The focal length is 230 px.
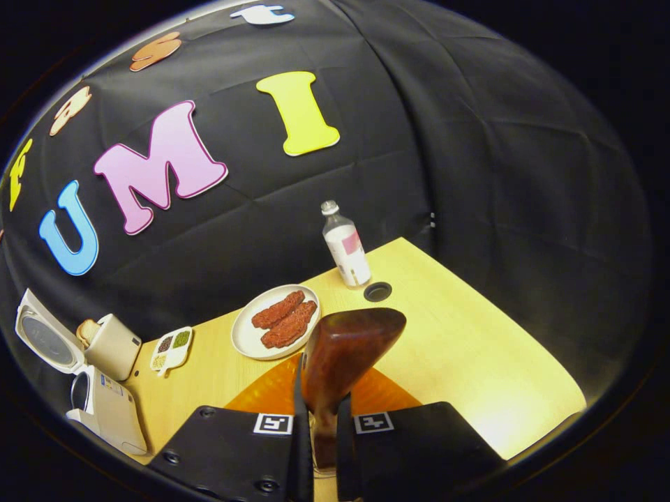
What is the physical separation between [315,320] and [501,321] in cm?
31.3

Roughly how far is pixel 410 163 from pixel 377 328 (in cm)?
73.5

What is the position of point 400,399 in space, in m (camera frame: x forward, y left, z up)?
(0.076, -0.031, -0.075)

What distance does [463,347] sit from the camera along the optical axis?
243 mm

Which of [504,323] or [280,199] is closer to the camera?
[504,323]

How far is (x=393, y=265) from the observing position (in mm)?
468

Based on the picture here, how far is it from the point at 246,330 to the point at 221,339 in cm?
7.9

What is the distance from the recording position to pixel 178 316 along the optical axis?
1.857 ft

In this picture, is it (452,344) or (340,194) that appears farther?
(340,194)

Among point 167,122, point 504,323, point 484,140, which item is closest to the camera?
point 504,323

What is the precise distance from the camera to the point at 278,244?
0.609m

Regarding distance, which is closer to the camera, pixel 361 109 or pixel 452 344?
pixel 452 344

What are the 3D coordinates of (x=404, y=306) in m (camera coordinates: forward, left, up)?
(0.358, -0.119, -0.106)

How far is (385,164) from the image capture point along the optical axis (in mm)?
638

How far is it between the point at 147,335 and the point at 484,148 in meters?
1.270

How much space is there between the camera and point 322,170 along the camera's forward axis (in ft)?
1.909

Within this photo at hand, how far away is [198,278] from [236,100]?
58.2cm

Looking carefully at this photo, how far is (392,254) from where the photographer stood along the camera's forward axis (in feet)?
1.647

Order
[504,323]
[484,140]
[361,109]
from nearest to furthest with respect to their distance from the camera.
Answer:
[504,323] < [484,140] < [361,109]

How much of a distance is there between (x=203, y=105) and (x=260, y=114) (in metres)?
0.169

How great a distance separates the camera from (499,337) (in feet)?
0.741

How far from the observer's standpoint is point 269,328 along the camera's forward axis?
41.5cm

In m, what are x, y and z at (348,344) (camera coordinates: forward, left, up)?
(0.060, -0.004, -0.031)
